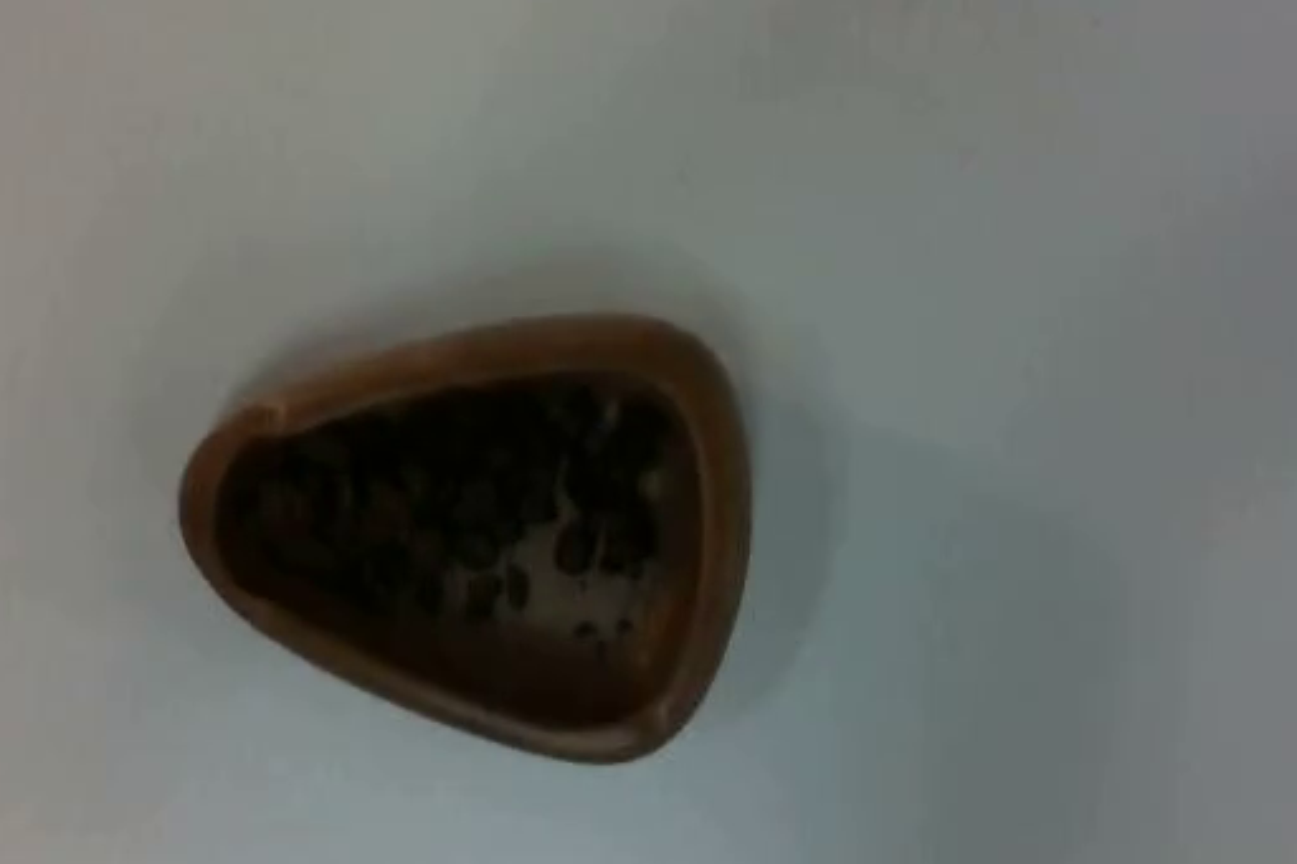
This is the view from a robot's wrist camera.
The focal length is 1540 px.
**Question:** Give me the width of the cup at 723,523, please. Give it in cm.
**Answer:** I'd put it at 9 cm.

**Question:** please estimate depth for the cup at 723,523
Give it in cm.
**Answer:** 26 cm.

